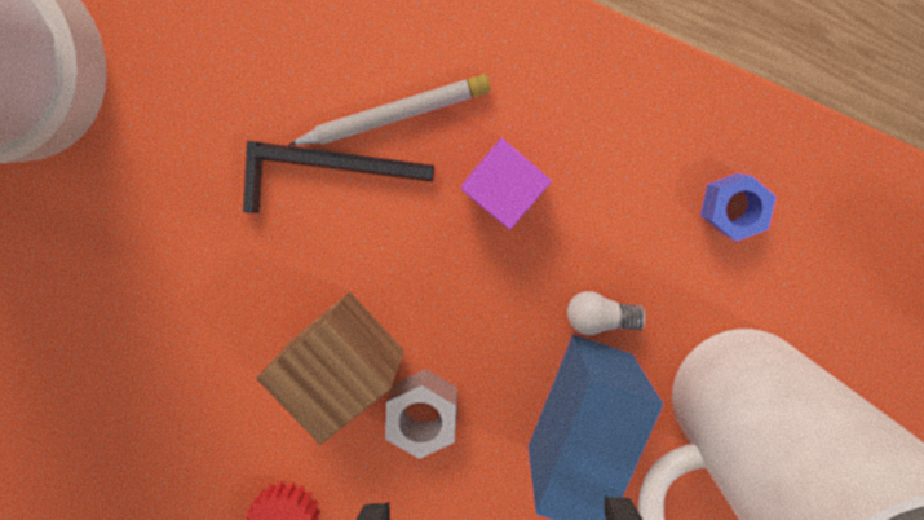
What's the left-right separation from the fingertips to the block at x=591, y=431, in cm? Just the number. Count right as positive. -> 3.9
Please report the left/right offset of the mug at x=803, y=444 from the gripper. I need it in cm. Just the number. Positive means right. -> 10.2
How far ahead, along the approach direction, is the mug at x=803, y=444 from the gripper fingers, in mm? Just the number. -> 20
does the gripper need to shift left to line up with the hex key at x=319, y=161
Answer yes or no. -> Yes
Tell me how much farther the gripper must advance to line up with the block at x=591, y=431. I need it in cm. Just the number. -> 5.6
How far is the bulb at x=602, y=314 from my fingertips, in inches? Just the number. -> 4.0
